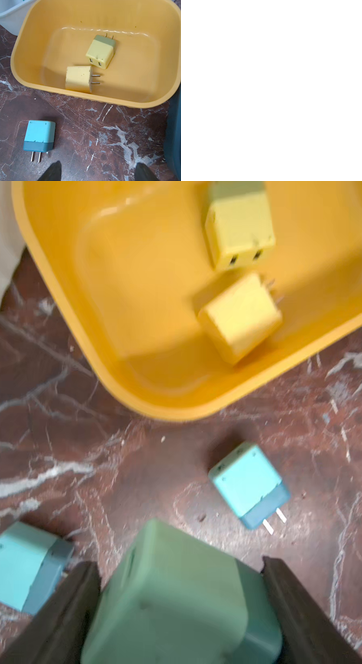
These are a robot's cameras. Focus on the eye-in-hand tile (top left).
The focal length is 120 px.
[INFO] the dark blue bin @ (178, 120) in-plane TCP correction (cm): right by 9.0; up by 0.5
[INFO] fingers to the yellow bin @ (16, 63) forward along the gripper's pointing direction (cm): 13.2
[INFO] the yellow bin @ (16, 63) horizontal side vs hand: left
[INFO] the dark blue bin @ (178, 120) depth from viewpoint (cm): 13.8
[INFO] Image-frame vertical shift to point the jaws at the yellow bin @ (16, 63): up
